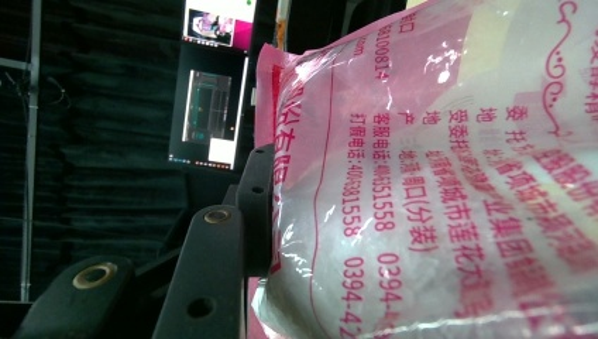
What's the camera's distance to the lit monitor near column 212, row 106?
around 1.68 meters

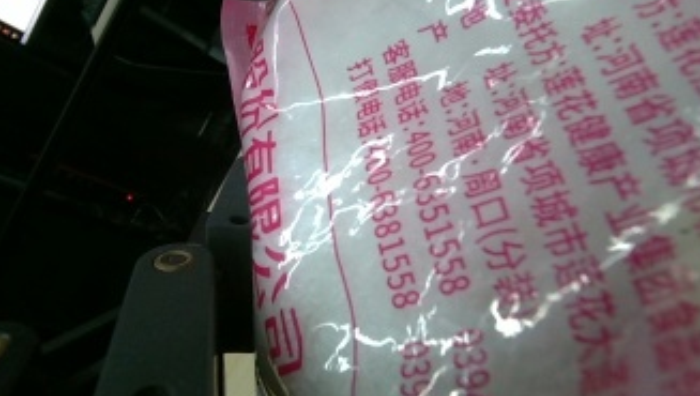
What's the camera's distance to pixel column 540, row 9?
around 0.07 meters

